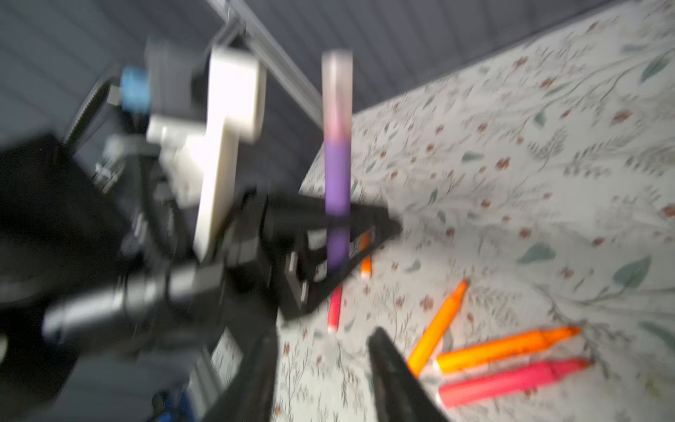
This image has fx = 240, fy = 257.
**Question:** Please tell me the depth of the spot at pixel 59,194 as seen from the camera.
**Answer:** roughly 10.9cm

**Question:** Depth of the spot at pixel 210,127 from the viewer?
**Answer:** roughly 10.5cm

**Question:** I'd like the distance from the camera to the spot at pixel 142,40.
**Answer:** roughly 52.0cm

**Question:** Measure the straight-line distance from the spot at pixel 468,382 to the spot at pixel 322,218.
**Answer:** roughly 21.8cm

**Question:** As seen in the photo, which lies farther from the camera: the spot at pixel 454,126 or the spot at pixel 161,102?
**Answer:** the spot at pixel 454,126

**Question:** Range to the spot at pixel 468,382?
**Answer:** roughly 21.7cm

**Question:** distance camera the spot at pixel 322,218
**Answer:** roughly 12.5cm

